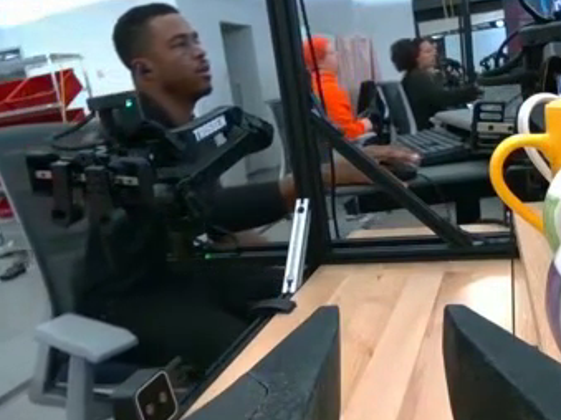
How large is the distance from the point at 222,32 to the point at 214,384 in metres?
5.575

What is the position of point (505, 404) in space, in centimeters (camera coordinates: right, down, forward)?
(3.2, 2.8, 7.2)

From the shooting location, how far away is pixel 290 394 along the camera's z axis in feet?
0.225

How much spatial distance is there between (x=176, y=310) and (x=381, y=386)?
552 mm

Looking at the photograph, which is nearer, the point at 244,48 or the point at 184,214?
the point at 184,214

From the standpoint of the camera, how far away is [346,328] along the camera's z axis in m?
0.609

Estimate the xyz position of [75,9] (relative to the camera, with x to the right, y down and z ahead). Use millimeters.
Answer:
(-1907, -1892, 5449)

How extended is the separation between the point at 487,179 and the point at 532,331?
0.577 metres

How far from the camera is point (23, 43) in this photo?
5483mm

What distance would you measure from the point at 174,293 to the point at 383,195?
0.438 metres

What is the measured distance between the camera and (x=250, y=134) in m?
1.062

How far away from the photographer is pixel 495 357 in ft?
0.253

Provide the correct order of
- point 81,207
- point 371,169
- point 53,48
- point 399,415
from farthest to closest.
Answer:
point 53,48
point 81,207
point 371,169
point 399,415

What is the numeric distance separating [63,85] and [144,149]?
4.354 metres

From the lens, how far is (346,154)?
77.7cm

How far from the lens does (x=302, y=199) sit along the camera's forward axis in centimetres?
81.8

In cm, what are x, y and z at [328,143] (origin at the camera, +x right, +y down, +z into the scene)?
(7.3, -9.8, 80.3)

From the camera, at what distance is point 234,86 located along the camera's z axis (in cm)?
583.2

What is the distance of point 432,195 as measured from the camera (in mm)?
1062

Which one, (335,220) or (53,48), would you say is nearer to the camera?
(335,220)

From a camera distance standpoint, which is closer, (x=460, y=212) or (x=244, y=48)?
(x=460, y=212)

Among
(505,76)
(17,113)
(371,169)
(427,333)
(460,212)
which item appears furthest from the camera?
(17,113)

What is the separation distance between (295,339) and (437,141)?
49.72 inches
